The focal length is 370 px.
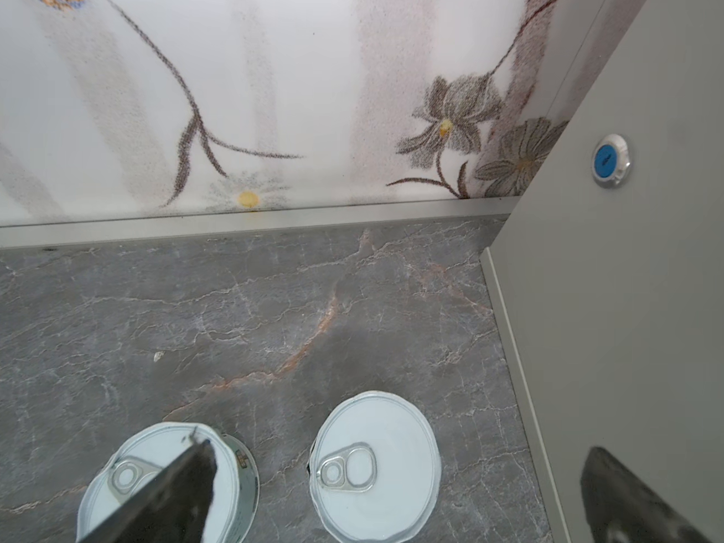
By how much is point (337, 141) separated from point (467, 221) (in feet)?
0.489

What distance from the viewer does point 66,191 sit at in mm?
341

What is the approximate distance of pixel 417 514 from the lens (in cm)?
20.8

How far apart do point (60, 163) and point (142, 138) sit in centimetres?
7.0

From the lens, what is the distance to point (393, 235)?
1.173 feet

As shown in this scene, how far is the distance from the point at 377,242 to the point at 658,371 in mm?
237

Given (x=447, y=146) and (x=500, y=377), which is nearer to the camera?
(x=500, y=377)

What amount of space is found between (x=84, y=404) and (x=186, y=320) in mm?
78

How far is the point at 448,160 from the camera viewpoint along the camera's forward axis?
0.365m

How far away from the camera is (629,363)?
0.587 feet

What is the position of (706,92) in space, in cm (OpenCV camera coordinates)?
(13.3, -6.5, 12.8)

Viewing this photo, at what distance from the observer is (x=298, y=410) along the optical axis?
285 millimetres

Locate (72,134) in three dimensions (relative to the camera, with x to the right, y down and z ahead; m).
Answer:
(-0.215, -0.097, 0.295)

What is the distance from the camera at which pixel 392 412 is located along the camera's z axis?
0.747 feet

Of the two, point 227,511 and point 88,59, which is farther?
point 88,59

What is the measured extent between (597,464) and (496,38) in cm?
28.0

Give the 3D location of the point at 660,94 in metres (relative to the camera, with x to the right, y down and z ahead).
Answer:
(0.132, -0.073, 0.147)

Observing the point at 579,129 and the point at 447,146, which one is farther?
the point at 447,146

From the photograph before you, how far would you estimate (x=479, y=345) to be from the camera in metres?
0.313

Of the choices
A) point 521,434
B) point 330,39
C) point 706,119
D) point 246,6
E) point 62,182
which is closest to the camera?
point 706,119

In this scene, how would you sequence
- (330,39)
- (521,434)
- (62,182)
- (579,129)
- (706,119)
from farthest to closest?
1. (62,182)
2. (521,434)
3. (330,39)
4. (579,129)
5. (706,119)

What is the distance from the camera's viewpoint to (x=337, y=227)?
1.178 ft
